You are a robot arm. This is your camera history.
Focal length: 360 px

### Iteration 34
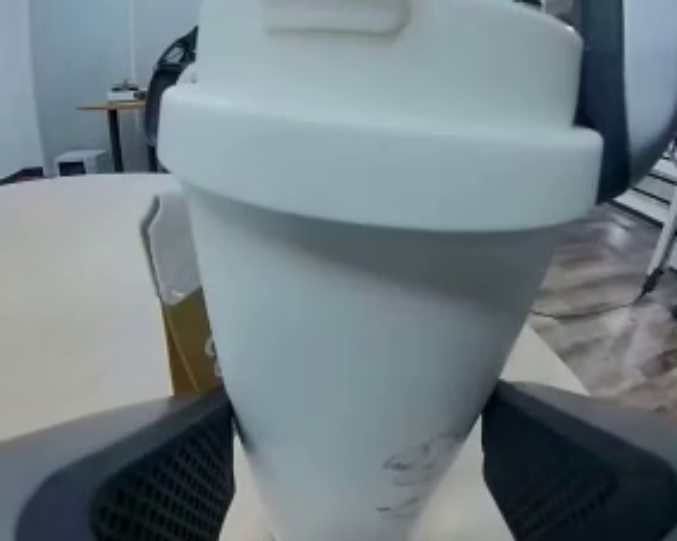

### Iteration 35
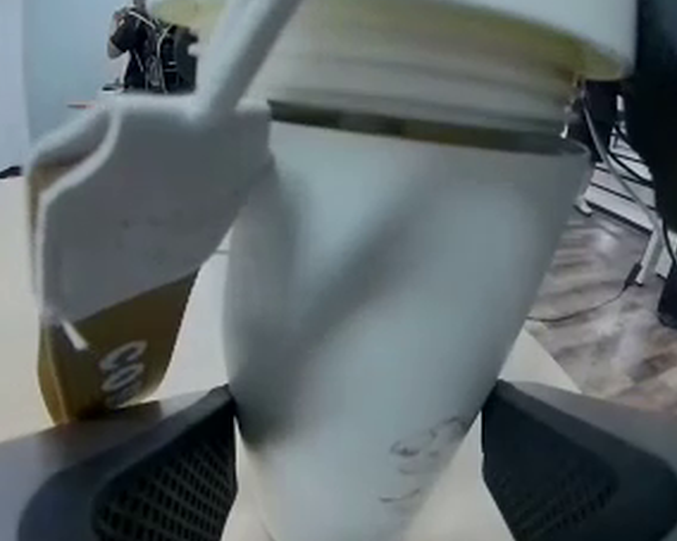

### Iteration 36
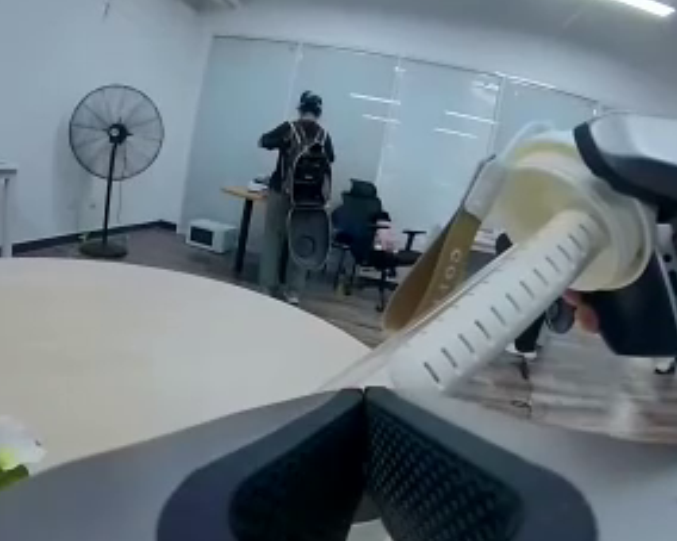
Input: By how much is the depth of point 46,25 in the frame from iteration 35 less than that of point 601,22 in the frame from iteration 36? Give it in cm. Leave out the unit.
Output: 40.5
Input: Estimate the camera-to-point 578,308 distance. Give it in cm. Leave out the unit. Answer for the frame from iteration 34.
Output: 165.4
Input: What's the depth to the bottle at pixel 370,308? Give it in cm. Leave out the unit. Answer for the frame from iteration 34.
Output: 4.9
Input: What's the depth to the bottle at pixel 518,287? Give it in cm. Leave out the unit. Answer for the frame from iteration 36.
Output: 12.3
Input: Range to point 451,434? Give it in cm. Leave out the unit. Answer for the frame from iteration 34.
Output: 7.5
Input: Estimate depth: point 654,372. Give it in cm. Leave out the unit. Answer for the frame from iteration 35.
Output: 131.4
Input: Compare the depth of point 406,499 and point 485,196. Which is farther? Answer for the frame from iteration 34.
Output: point 406,499
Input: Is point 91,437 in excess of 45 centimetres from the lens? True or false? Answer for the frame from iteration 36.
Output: False.
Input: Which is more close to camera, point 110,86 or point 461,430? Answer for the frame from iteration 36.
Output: point 461,430
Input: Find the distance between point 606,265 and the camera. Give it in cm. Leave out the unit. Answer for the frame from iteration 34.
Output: 201.6
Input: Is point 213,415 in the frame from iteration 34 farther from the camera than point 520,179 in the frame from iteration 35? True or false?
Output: True.
